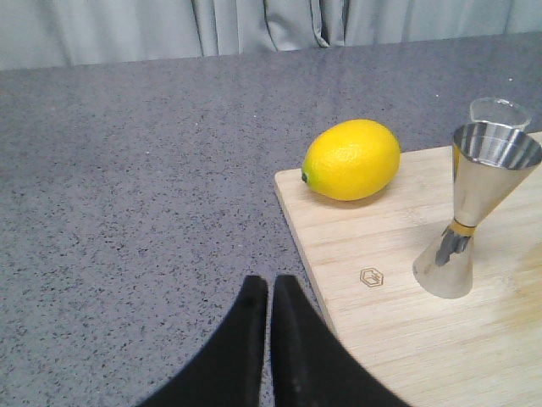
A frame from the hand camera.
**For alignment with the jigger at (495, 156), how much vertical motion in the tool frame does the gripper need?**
0.1 centimetres up

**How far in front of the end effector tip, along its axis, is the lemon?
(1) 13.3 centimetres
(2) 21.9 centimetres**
(2)

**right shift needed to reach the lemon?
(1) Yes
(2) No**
(1)

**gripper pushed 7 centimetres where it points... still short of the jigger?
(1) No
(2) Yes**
(2)

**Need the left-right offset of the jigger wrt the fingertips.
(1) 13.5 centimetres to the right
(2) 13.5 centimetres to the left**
(1)

